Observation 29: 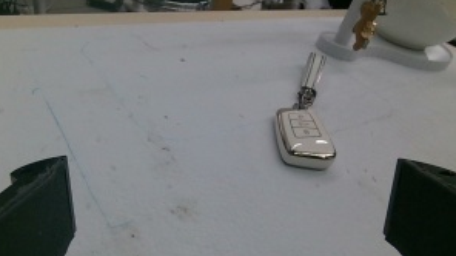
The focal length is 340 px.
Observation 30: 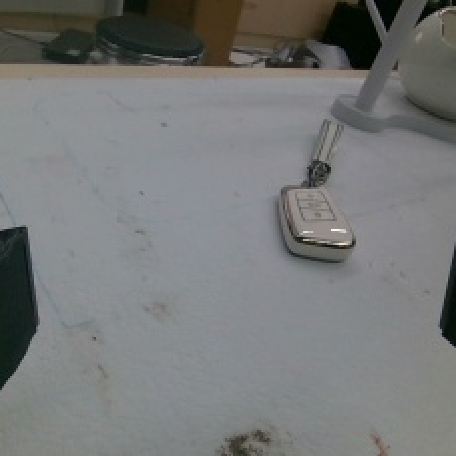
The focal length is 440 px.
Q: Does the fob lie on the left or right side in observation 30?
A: right
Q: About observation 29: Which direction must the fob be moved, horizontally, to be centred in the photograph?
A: left
